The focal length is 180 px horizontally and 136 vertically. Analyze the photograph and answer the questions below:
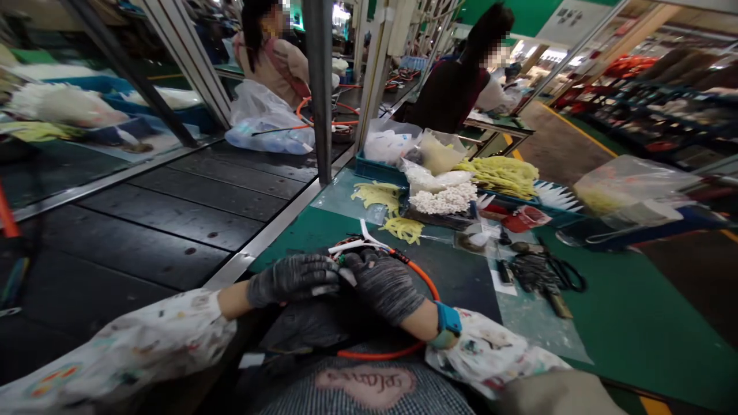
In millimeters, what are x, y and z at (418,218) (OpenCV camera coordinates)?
(143, 35, 497)

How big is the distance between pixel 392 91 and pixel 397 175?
4.955 feet

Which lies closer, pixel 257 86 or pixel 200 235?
pixel 200 235

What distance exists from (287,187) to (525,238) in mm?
733

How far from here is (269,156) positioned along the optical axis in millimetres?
632

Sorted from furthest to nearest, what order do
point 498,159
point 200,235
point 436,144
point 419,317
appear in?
point 498,159
point 436,144
point 200,235
point 419,317

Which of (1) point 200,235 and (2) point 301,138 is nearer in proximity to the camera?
(1) point 200,235

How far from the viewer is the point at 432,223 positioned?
50.4cm

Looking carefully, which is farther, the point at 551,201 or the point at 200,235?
the point at 551,201

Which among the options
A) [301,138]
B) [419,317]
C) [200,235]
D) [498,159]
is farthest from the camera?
[301,138]

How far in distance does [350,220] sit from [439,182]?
0.249 metres

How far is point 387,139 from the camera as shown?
507 millimetres

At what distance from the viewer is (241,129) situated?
612 mm

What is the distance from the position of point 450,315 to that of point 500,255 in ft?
1.112

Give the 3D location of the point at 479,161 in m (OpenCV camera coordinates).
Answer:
(0.342, -0.187, 0.547)

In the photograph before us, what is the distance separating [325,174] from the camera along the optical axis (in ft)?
1.687

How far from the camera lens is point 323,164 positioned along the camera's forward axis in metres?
0.479

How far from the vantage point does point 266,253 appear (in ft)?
1.264

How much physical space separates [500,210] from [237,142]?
2.975 ft

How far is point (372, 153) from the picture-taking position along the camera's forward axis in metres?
0.539

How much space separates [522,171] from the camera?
547 mm

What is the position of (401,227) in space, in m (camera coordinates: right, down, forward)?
(0.095, 0.067, 0.482)

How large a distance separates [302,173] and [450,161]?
438 mm
